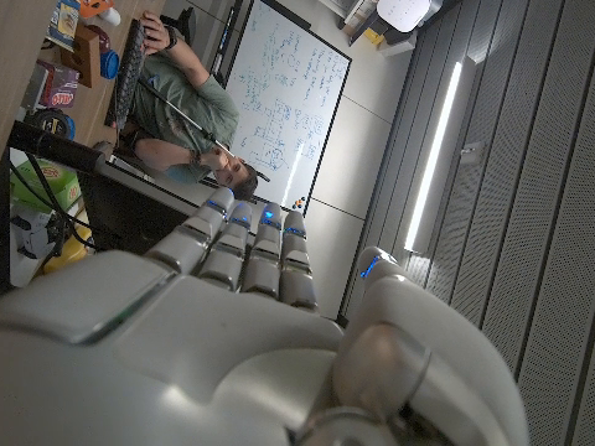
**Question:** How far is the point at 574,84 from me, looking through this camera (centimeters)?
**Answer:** approximately 118.7cm

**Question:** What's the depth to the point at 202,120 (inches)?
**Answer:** approximately 59.3in

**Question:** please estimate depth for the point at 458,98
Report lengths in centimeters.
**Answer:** approximately 170.7cm

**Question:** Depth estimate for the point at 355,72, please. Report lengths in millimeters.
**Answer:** approximately 2349mm

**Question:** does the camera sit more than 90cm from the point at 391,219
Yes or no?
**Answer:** yes

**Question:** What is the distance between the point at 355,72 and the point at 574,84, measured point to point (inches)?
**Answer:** approximately 59.8in

